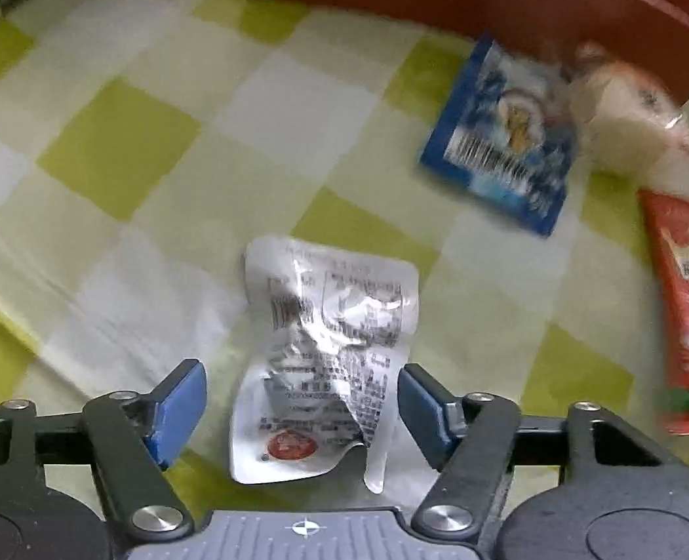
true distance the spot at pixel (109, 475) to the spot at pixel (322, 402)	8.2cm
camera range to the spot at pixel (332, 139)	20.0cm
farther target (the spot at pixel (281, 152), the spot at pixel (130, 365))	the spot at pixel (281, 152)
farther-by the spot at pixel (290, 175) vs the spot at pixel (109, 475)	12.2cm
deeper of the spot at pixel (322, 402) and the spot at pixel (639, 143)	the spot at pixel (639, 143)
